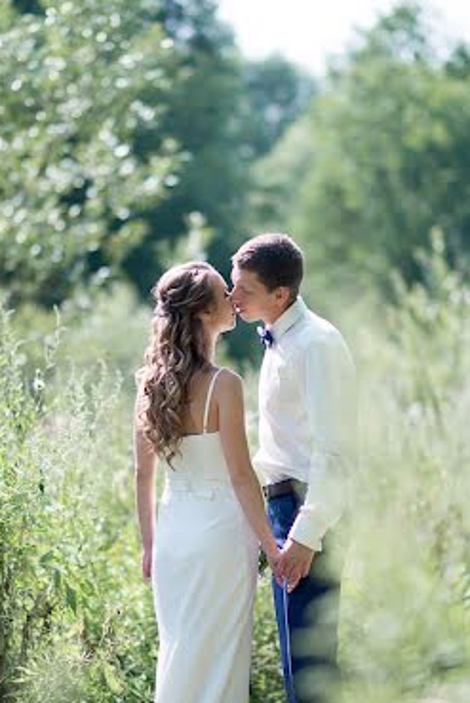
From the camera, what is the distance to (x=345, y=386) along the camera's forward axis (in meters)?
5.24

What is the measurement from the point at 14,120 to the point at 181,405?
8835 millimetres

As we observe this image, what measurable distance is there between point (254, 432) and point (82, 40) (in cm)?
479

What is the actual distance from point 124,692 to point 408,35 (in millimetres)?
42161

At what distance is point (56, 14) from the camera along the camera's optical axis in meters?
13.5

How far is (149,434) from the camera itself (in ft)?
17.9

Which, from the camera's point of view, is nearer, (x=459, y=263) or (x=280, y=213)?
(x=459, y=263)

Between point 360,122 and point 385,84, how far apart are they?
1.31m

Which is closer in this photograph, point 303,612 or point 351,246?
point 303,612

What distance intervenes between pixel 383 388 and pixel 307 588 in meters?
7.05

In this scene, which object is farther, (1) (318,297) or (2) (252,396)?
(1) (318,297)

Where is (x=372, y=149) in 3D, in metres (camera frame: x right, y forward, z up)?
(3.74, 43.96, 5.53)

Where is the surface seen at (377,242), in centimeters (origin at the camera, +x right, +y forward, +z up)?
(373, 4205, 286)

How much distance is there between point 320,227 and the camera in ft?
148

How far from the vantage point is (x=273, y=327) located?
543cm

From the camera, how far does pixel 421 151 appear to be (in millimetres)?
42562

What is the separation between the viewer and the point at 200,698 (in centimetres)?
539

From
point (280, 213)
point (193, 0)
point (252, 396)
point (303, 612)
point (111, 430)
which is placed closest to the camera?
point (303, 612)

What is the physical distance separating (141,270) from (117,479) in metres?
22.9

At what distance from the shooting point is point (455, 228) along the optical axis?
39098mm

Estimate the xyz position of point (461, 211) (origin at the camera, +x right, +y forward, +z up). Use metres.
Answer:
(5.49, 39.01, 3.39)

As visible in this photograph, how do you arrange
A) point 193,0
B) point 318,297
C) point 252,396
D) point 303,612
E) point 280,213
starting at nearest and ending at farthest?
point 303,612 < point 252,396 < point 193,0 < point 318,297 < point 280,213

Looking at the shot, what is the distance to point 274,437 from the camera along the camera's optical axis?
541cm
